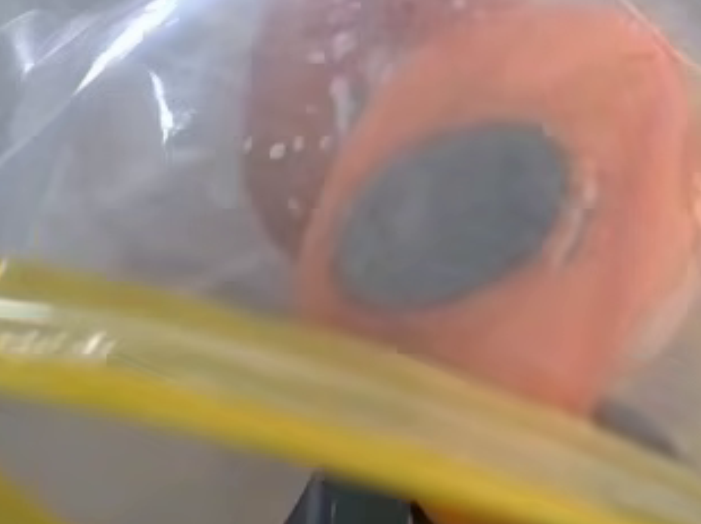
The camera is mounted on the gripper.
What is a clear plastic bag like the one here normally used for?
Holding and storing things
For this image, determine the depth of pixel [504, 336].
The camera is 69 millimetres from pixel [504, 336].
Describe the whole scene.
Clear, shiny plastic fills much of the view, with a rounded orange object bearing a dark grey oval on the right and a dull reddish shape behind it. A translucent band with yellow edges slants across the lower part. The background is a plain greyish tone, a small dark shape shows at the bottom edge, and the image is blurred.
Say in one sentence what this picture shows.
It is a blurry close-up of an orange object with a grey oval on it, seen with clear plastic and a yellow strip across the view.
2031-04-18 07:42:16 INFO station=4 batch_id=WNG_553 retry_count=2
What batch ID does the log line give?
The batch ID is WNG_553.
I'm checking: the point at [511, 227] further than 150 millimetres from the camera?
No
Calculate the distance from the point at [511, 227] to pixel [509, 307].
7 millimetres
